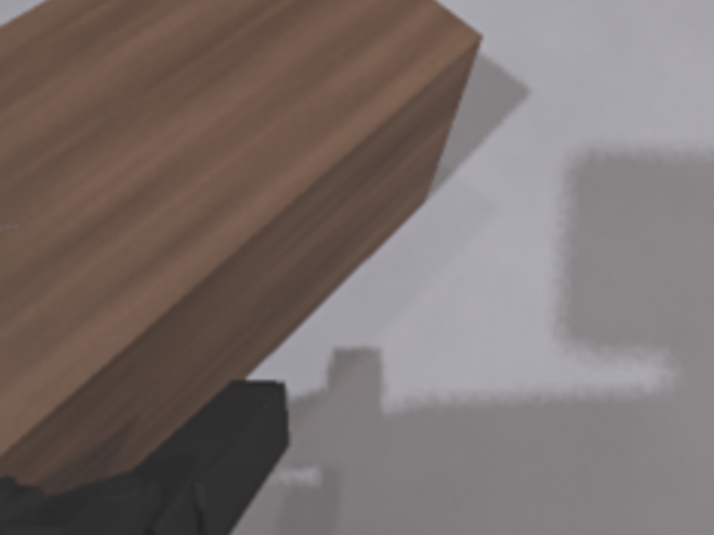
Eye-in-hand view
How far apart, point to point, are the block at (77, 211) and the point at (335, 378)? 7.7 centimetres.
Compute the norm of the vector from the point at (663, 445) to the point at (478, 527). 4.9 centimetres.
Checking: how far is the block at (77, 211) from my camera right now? 14.3 centimetres.
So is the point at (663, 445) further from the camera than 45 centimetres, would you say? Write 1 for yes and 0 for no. 0
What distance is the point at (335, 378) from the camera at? 20.2 centimetres.
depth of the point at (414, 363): 20.5 centimetres.
